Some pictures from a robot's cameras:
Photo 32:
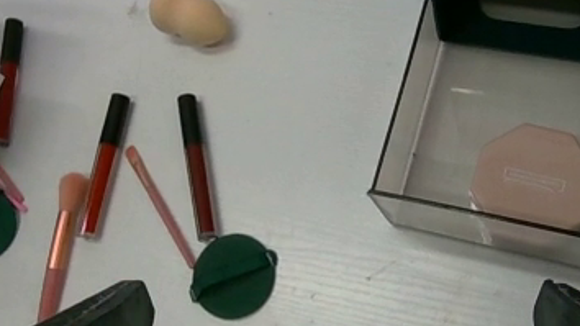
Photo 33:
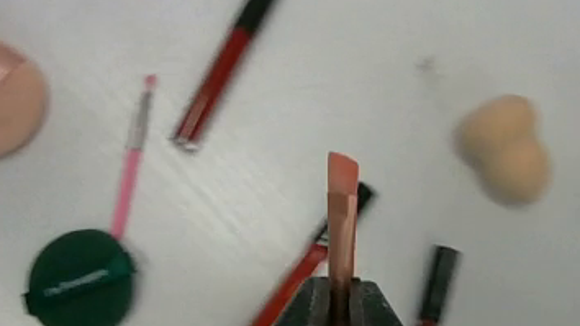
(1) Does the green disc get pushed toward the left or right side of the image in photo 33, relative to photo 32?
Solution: Left.
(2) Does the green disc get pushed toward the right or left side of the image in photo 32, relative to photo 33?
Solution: Right.
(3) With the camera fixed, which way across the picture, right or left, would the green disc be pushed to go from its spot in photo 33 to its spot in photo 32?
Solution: Right.
